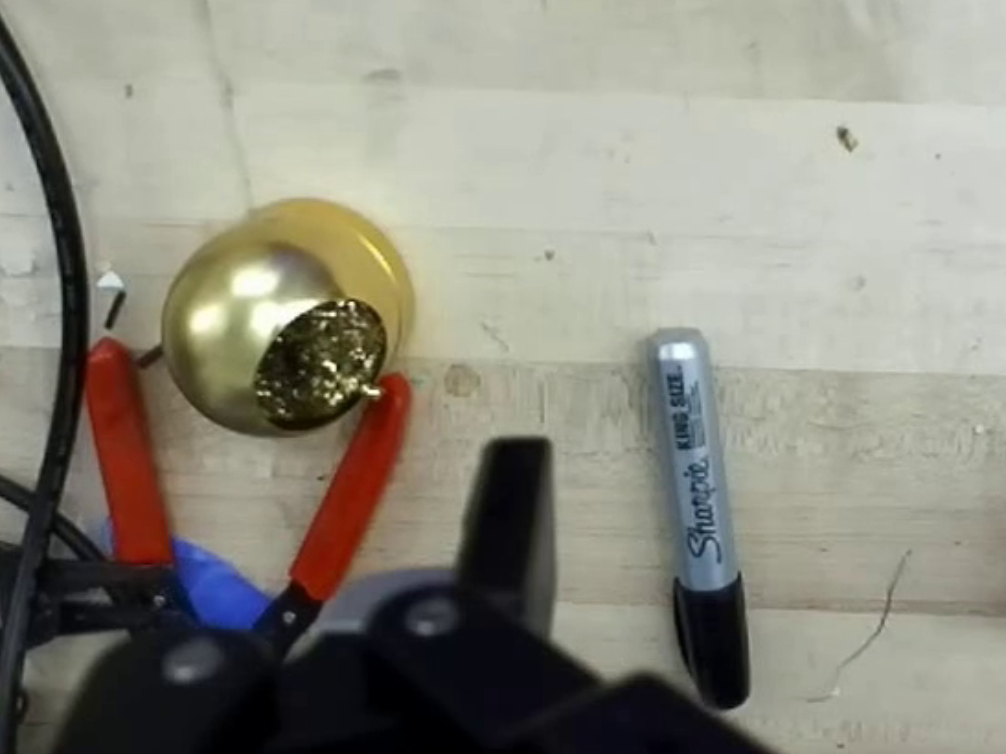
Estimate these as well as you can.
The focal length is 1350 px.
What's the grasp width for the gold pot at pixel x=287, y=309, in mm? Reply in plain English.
The real-world width of the gold pot at pixel x=287, y=309 is close to 78 millimeters.

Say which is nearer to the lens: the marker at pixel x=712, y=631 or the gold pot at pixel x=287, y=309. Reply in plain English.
From the camera's viewpoint, the closer of the marker at pixel x=712, y=631 and the gold pot at pixel x=287, y=309 is the gold pot.

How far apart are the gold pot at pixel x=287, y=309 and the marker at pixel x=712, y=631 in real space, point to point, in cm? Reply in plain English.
Taking depth into account, the gold pot at pixel x=287, y=309 and the marker at pixel x=712, y=631 are 18.5 centimeters apart.

